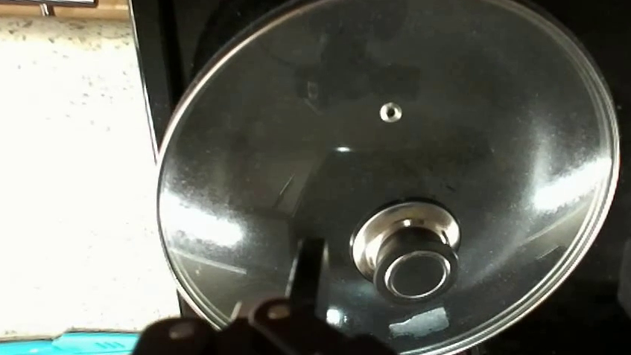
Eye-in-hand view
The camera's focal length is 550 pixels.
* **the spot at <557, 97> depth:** 0.291m
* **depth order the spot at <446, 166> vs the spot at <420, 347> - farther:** The spot at <420, 347>
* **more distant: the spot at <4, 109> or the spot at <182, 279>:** The spot at <4, 109>
